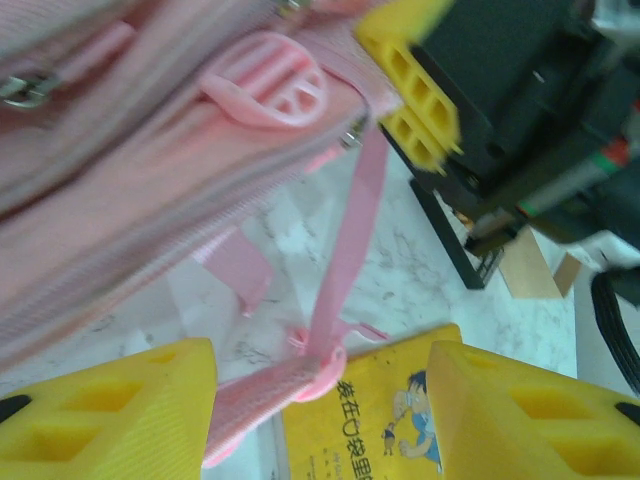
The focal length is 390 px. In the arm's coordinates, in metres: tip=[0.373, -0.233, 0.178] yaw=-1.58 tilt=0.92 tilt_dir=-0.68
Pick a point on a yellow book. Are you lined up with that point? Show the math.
Yellow book: at (380, 420)
Going straight down, the gripper lands at: (141, 324)
Gap right in the image ≈ 0.182 m
Gap up in the image ≈ -0.078 m
Image right, in the arm's axes = (cos(yaw), sin(yaw)) = (cos(-1.58), sin(-1.58)) = (-0.009, -1.000)
Image up, in the arm's axes = (-sin(yaw), cos(yaw)) = (1.000, -0.009)
Move = gap right · image right + gap up · image up = 0.182 · (-0.009, -1.000) + (-0.078) · (1.000, -0.009) = (-0.080, -0.181) m
Target = tip + move = (0.373, -0.233) + (-0.080, -0.181) = (0.293, -0.414) m
Distance to move = √((-0.080)² + (-0.181)²) = 0.198 m
Lined up (within 0.02 m)? 0.198 ≥ 0.02, so no
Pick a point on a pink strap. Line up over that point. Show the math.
Pink strap: at (262, 395)
Going straight down, the gripper lands at: (141, 324)
Gap right in the image ≈ 0.039 m
Gap up in the image ≈ -0.031 m
Image right, in the arm's axes = (cos(yaw), sin(yaw)) = (cos(-1.58), sin(-1.58)) = (-0.009, -1.000)
Image up, in the arm's axes = (-sin(yaw), cos(yaw)) = (1.000, -0.009)
Move = gap right · image right + gap up · image up = 0.039 · (-0.009, -1.000) + (-0.031) · (1.000, -0.009) = (-0.031, -0.039) m
Target = tip + move = (0.373, -0.233) + (-0.031, -0.039) = (0.342, -0.272) m
Distance to move = √((-0.031)² + (-0.039)²) = 0.050 m
Lined up before the move (within 0.02 m)? 0.050 ≥ 0.02, so no
